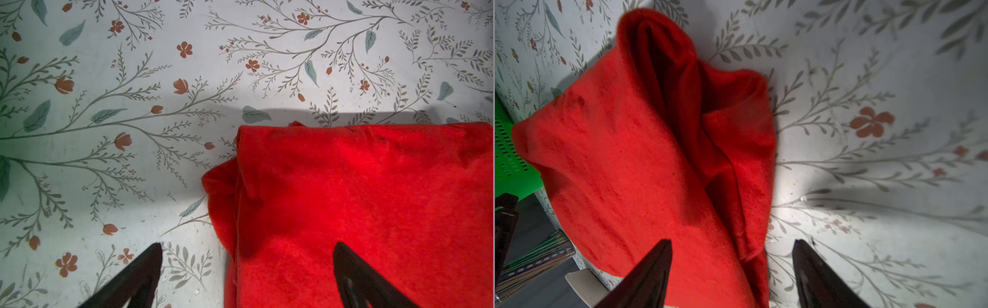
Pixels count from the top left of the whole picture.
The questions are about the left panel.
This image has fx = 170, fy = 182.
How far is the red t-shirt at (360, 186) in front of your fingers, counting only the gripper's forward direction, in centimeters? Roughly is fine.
Roughly 6 centimeters.
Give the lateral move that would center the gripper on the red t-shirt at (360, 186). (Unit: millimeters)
Right: 101 millimeters.
